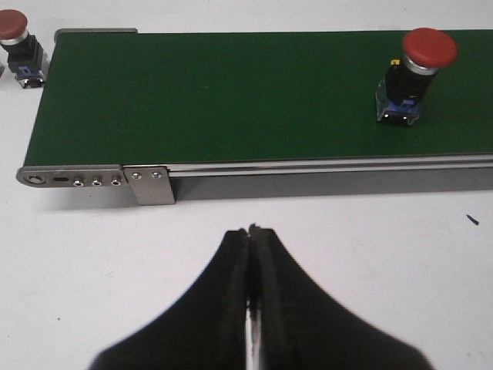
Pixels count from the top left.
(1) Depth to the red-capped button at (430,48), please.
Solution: 28.3 cm or so.
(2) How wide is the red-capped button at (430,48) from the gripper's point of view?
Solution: roughly 3.8 cm
